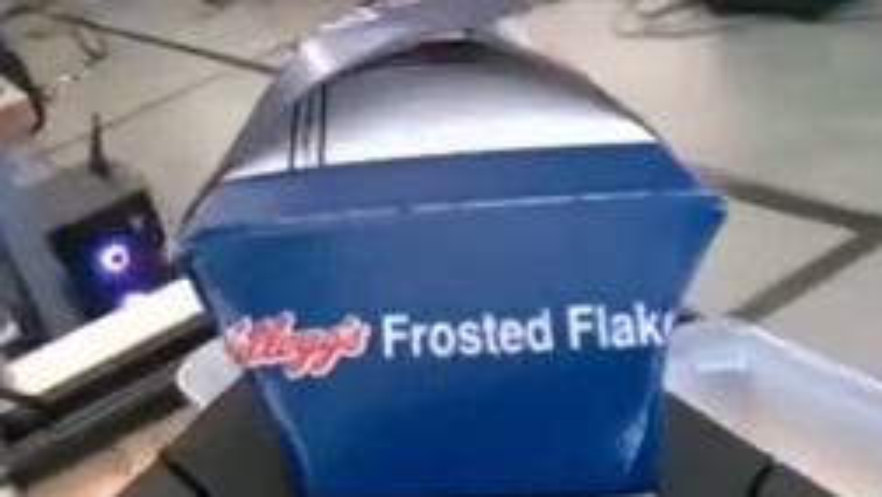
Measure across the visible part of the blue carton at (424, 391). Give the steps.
Real size ≈ 2.7 cm
Opposite edges: (238, 364), (660, 426)
Size in pixels = √((660 - 238)² + (426 - 364)²) = 427 px
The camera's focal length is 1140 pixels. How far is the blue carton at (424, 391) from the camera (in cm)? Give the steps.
Distance = focal length · real size / size in pixels = 1140 · 2.7 / 427 = 7.2 cm
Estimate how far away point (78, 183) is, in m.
2.549
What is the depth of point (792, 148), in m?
2.670
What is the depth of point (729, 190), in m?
2.577
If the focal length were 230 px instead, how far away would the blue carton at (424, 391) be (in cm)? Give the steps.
Distance = focal length · real size / size in pixels = 230 · 2.7 / 427 = 1.5 cm
